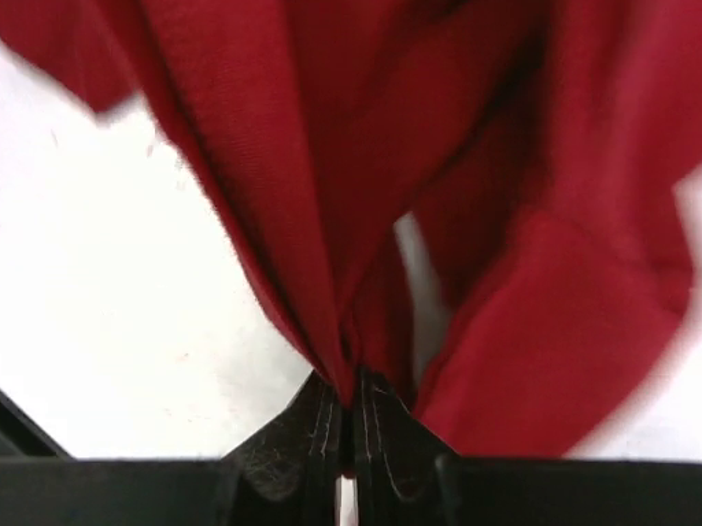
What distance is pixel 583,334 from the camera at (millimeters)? It's 203 millimeters away.
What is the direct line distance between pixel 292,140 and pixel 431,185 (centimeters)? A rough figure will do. Straight line: 7 centimeters.
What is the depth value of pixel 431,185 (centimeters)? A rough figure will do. Roughly 20 centimeters from the viewpoint.
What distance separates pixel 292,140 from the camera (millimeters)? Approximately 151 millimeters.
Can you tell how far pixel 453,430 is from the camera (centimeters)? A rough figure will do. I'd say 22 centimeters.
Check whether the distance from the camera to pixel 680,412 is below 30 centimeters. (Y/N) Y.
